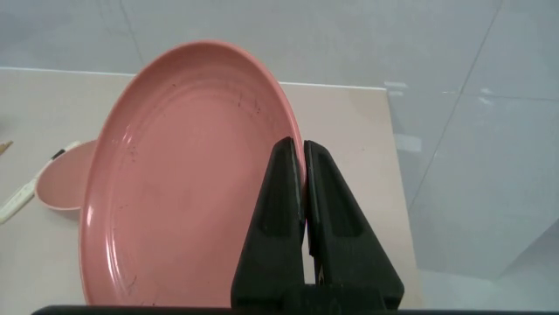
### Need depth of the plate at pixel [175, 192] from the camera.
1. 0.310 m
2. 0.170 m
2. 0.170 m

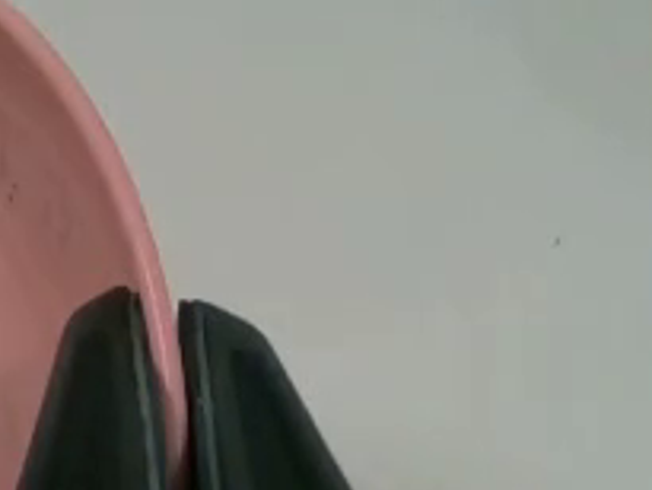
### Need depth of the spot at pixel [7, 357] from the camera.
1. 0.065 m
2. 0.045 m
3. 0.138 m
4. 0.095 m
3. 0.138 m

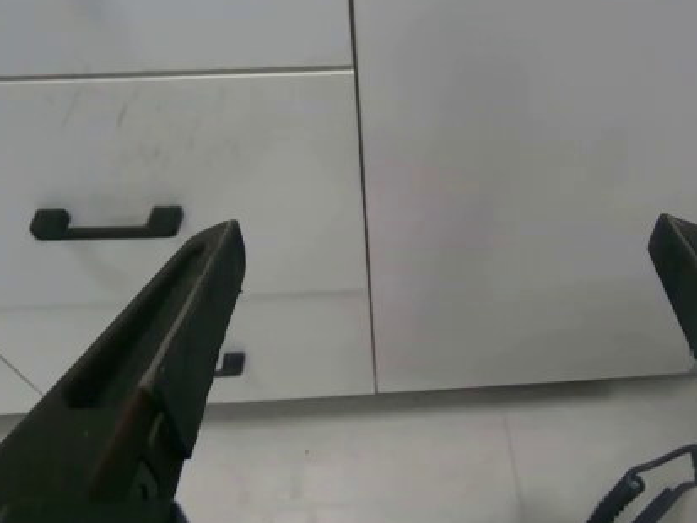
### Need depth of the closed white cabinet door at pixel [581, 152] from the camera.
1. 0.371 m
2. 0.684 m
1. 0.371 m

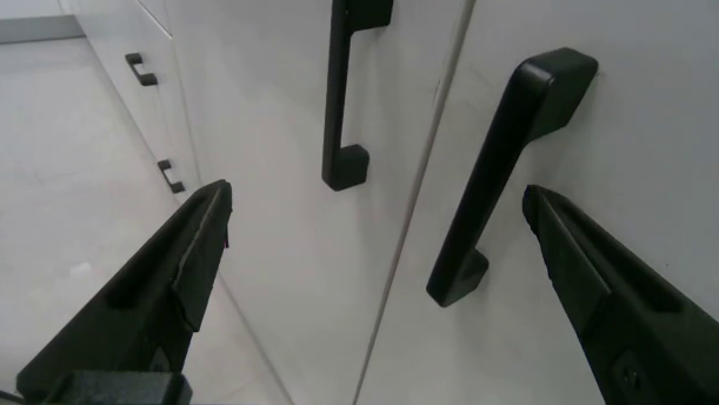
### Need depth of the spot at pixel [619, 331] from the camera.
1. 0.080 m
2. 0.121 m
1. 0.080 m

